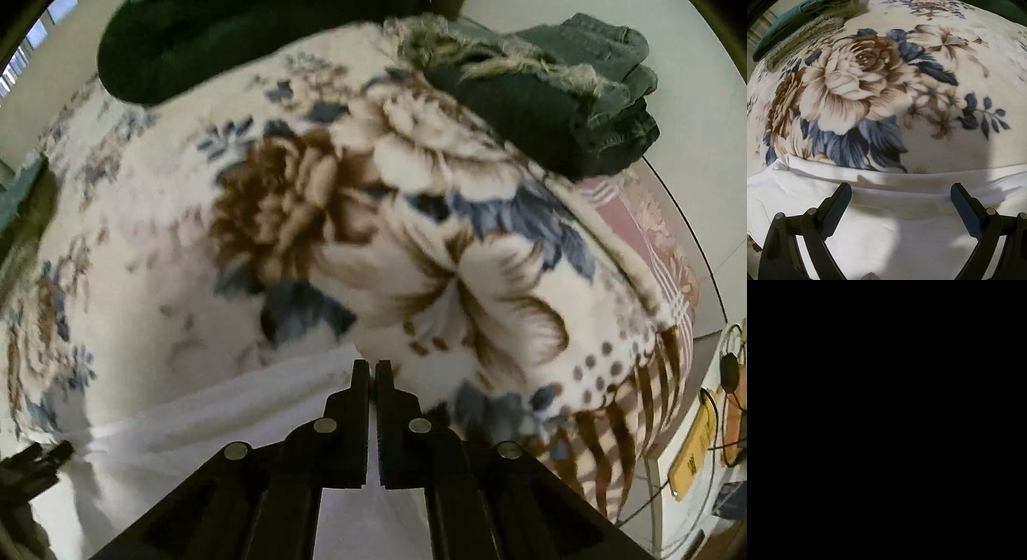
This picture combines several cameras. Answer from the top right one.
<question>how far away is the floral blanket at (877,86) from the camera in this shot
I need it in inches.</question>
<answer>6.1 inches</answer>
<question>please estimate depth for point (846,128)
I need it in inches.</question>
<answer>6.0 inches</answer>
<question>does the camera sit more than 3 inches from point (847,235)
Yes or no?</question>
<answer>Yes</answer>
<question>Has point (918,102) got more than 10 inches of space between it and the camera? Yes or no?</question>
<answer>No</answer>
<question>whats closer to the camera point (853,111) or point (846,216)</question>
<answer>Point (846,216)</answer>
<question>Distance from camera to point (851,140): does it exceed 4.4 inches? Yes or no?</question>
<answer>Yes</answer>
<question>the camera and point (824,124) less than 3 inches apart? Yes or no?</question>
<answer>No</answer>
